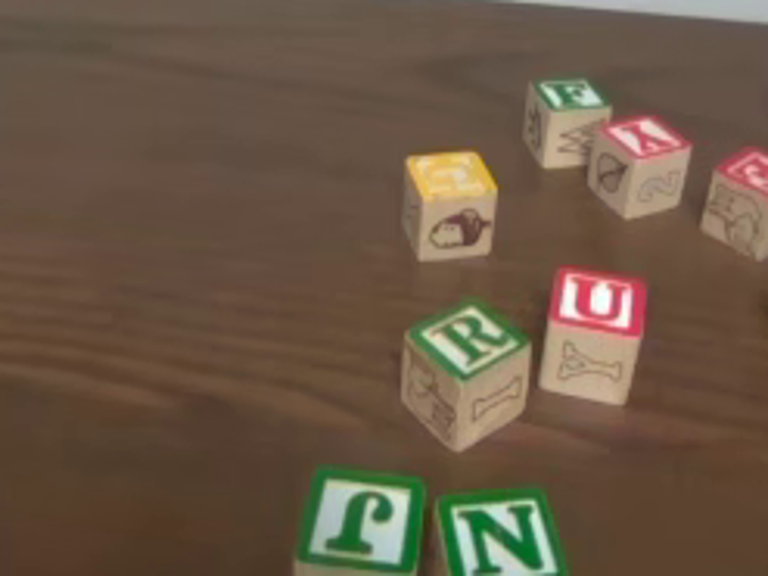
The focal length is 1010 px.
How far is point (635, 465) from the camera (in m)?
0.313
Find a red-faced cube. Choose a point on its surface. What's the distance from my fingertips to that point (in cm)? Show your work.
Where the fingertips would meet: at (408, 511), depth: about 9.5 cm
Red-faced cube: at (592, 340), depth: about 32.5 cm
Forward = object depth - fingertip depth = 32.5 - 9.5 = 23.0 cm
Right of the fingertips: about 5.7 cm
Down from the fingertips: about 2.6 cm
Straight-line distance = sqrt(forward^2 + right^2 + down^2) = sqrt(23.0^2 + 5.7^2 + 2.6^2) = 23.8 cm
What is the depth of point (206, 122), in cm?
47.3
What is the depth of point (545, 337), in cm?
32.9
